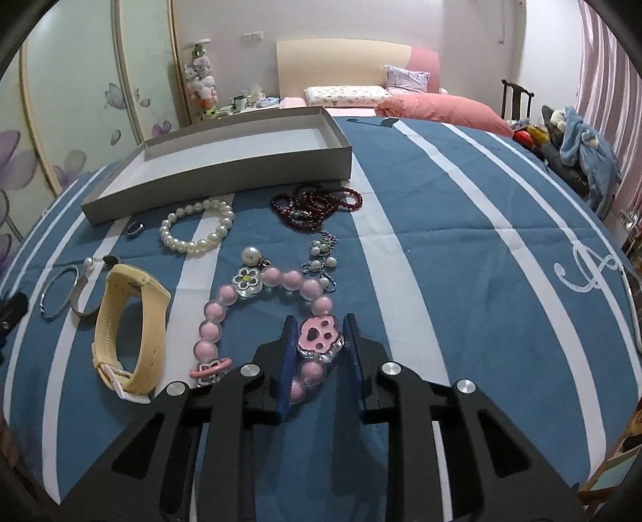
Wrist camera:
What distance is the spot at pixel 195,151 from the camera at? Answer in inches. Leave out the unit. 12.6
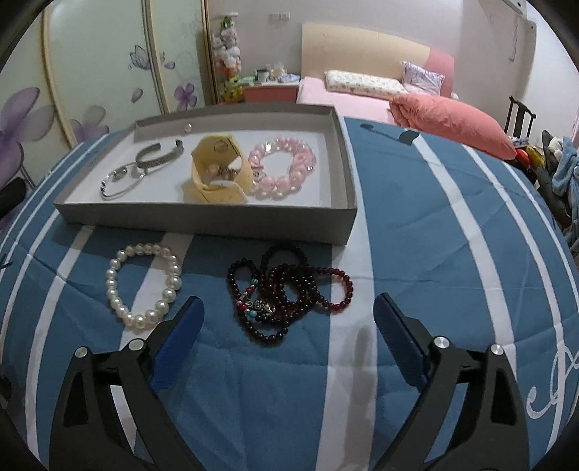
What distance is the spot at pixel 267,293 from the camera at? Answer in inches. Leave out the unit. 5.0
